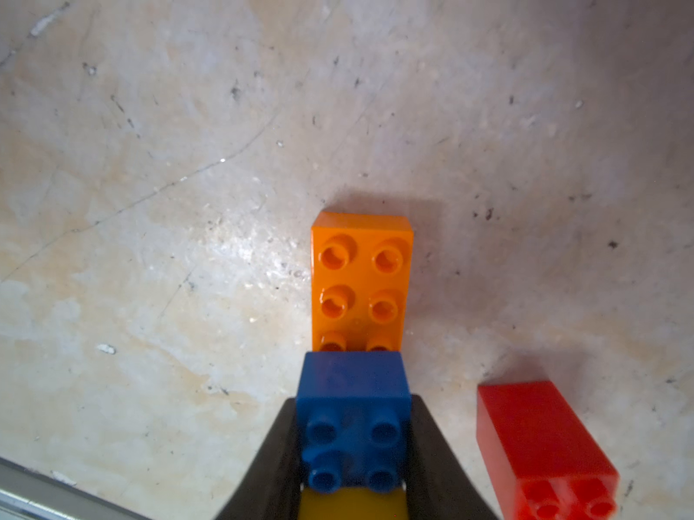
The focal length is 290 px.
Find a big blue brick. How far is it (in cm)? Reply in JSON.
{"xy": [354, 396], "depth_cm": 7.7}
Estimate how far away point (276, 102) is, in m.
0.096
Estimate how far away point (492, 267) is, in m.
0.111
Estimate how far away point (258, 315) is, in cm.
12.4
